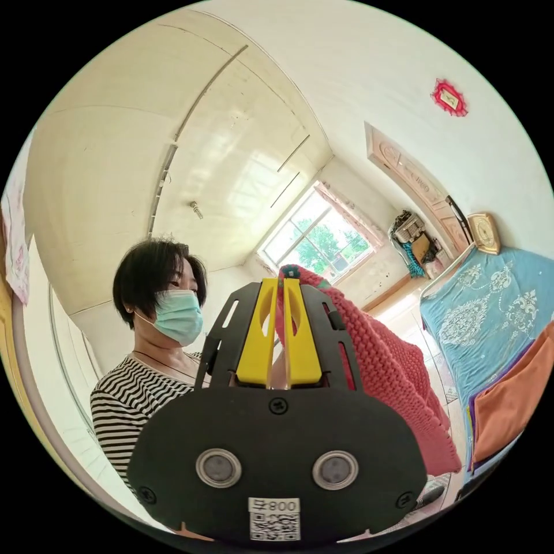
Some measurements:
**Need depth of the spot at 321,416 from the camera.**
Its depth is about 4.1cm.

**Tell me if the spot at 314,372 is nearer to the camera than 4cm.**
no

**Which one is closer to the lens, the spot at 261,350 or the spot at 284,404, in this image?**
Should be the spot at 284,404.

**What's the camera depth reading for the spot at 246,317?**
8.3cm from the camera.

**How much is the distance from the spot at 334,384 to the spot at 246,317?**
Just about 5.3cm.

